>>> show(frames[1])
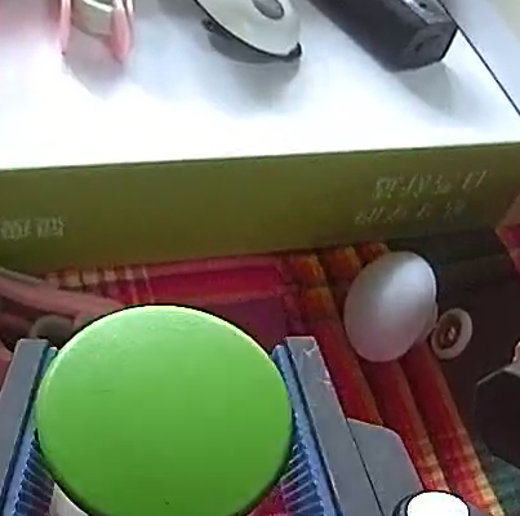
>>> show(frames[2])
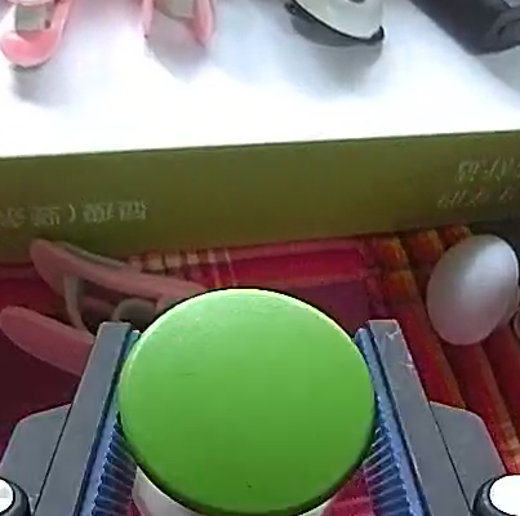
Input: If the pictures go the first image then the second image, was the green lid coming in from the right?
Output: no
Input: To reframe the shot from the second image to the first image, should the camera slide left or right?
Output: right
